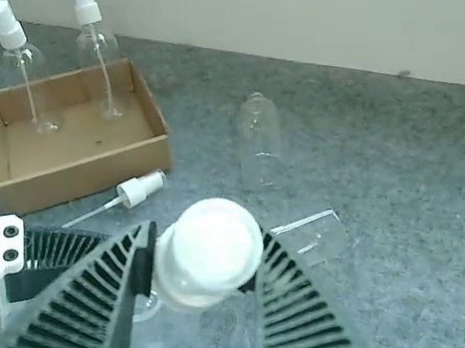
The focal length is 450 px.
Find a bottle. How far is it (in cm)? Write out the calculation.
Location: (24, 64)
Edge pixels: (4, 72), (43, 58)
Span in pixels = √((43 - 4)² + (72 - 58)²) = 41 px
Real span ≈ 3.8 cm
Depth = focal length × real span / span in pixels = 450 × 3.8 / 41 = 41.7 cm
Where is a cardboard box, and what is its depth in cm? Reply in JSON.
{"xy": [104, 157], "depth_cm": 38.5}
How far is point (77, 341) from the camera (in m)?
0.083
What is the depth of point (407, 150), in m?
0.421
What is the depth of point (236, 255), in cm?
10.5
